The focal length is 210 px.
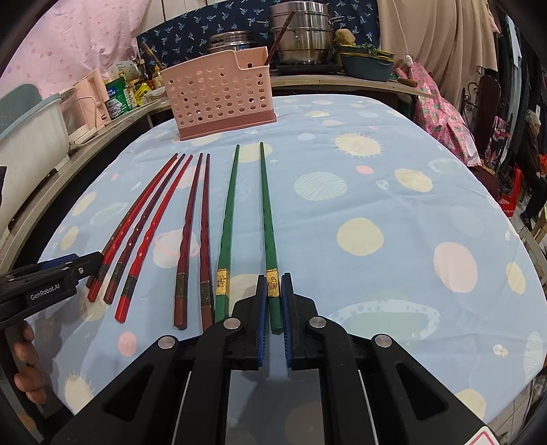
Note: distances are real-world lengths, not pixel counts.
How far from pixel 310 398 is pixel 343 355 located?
0.050m

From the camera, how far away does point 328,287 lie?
123mm

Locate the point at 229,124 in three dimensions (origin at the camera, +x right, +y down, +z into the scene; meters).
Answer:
(-0.080, -0.184, 0.332)

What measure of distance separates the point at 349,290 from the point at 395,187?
0.122m

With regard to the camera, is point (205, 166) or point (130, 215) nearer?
point (130, 215)

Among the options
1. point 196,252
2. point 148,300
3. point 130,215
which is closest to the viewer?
point 148,300

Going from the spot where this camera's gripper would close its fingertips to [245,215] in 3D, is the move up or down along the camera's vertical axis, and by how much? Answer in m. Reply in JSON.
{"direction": "up", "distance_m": 0.048}

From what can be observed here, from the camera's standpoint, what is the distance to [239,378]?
91mm

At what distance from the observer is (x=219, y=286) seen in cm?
12.8

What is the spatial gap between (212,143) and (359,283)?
0.286m

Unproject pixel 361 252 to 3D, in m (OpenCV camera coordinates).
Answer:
(0.059, 0.015, 0.136)

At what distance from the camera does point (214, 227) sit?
17.1cm

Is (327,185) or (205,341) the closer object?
(205,341)

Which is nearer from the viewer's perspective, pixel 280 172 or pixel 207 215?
pixel 207 215

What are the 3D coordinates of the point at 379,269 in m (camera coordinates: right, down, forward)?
(0.068, 0.026, 0.125)

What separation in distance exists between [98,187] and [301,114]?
407 millimetres

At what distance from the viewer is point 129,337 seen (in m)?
0.108

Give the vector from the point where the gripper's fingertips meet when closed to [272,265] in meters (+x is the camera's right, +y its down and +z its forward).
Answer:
(-0.002, -0.013, 0.007)

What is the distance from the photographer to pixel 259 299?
92mm

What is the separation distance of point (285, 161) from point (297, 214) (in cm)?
8.8

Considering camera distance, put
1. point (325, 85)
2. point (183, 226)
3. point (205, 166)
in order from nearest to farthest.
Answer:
point (183, 226) < point (205, 166) < point (325, 85)

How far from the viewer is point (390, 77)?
28.41 inches

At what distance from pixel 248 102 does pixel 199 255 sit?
0.280 meters

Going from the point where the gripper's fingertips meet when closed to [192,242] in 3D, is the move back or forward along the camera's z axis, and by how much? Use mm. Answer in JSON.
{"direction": "forward", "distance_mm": 33}

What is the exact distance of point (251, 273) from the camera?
137mm

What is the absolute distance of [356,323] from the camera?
0.341 feet

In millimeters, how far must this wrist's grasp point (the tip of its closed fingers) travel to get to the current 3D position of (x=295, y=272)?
16
